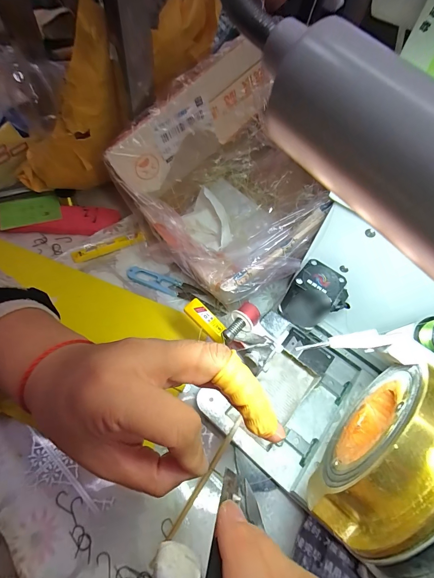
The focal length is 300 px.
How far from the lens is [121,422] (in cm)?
13.3

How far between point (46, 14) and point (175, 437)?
1190mm

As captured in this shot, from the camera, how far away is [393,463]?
0.134 metres

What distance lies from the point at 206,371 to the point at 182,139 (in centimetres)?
29.8

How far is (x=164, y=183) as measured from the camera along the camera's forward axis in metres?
0.374

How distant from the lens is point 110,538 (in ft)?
0.810

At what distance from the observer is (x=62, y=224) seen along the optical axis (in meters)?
0.421

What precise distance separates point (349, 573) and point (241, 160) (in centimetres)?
42.8

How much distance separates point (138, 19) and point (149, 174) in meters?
0.267

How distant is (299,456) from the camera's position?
27.2 centimetres

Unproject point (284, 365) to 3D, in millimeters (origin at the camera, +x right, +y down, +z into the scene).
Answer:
(73, 82, 322)

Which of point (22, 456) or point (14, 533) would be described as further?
point (22, 456)

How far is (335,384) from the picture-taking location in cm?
31.3

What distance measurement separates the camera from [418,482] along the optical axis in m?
0.131

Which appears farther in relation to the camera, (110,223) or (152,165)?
(110,223)

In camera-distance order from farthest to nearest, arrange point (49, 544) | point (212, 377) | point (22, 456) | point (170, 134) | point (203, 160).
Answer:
point (203, 160), point (170, 134), point (22, 456), point (49, 544), point (212, 377)

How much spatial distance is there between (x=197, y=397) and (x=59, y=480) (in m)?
0.136

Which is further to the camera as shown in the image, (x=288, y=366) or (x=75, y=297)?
(x=75, y=297)

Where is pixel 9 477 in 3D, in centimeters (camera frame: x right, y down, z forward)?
(-17.9, 16.3, 26.4)

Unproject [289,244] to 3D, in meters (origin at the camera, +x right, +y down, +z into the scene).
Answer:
(0.073, -0.045, 0.303)

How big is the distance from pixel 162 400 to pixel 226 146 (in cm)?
33.5

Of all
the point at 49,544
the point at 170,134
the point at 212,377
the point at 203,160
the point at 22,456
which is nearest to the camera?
the point at 212,377

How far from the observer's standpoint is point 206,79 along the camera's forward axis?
1.050 feet
